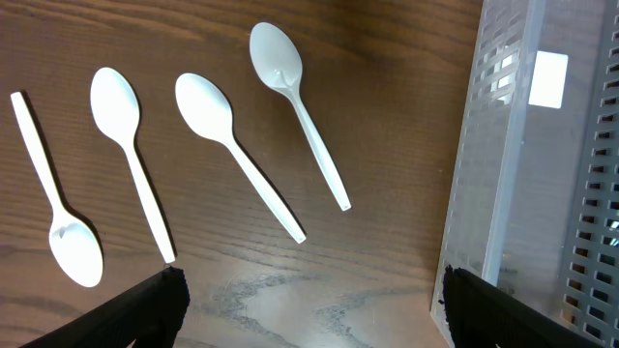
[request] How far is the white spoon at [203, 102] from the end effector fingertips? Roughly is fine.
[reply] 0.20 meters
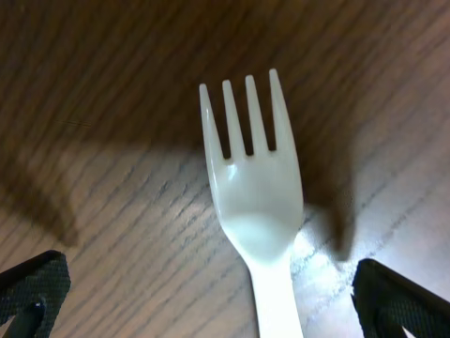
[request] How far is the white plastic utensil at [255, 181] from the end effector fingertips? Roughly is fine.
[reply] 0.03 meters
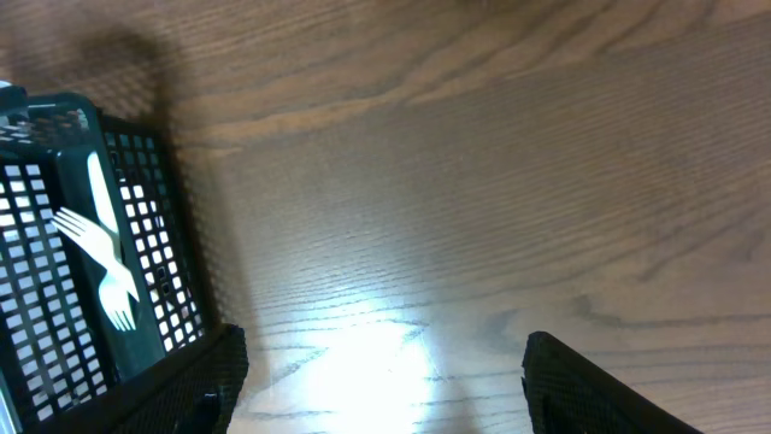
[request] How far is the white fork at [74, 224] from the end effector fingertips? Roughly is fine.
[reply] 0.34 meters
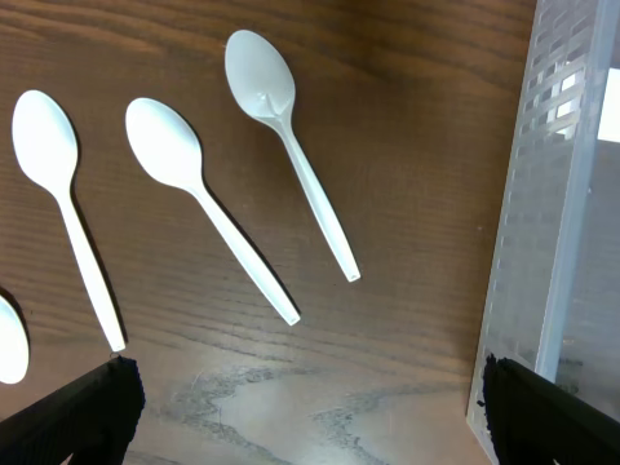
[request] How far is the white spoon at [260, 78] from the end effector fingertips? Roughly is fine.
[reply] 0.21 meters
